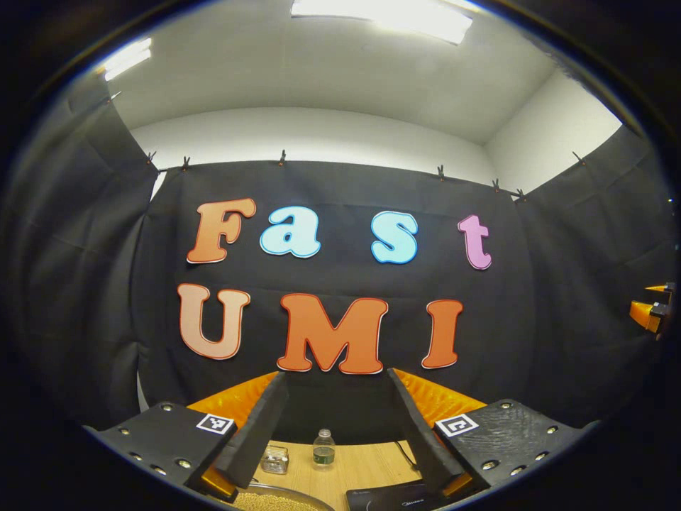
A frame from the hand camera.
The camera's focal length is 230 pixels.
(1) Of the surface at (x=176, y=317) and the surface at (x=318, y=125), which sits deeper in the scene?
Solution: surface at (x=318, y=125)
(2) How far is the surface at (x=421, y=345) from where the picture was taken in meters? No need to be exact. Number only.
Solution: 0.66
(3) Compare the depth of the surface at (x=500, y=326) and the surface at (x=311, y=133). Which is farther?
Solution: surface at (x=311, y=133)
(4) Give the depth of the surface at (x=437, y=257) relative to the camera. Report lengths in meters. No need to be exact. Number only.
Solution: 0.73
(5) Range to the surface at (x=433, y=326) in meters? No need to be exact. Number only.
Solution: 0.68
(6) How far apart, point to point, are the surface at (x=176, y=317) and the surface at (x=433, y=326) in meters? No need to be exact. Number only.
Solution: 0.91
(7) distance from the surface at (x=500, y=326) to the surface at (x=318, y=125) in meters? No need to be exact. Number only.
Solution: 1.84
